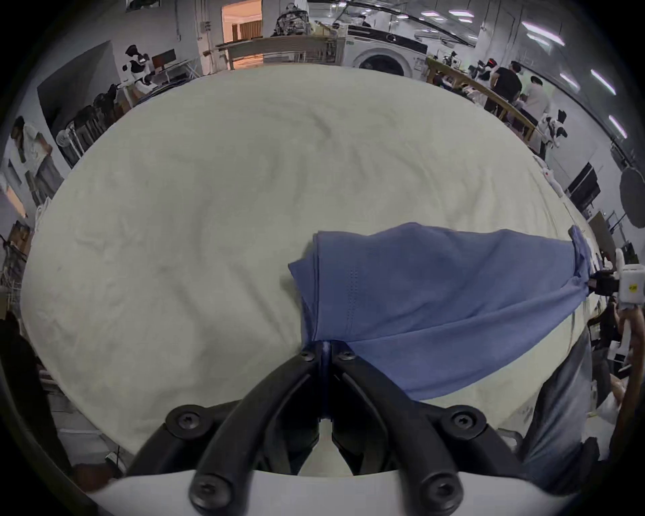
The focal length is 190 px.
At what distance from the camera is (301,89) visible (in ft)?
0.879
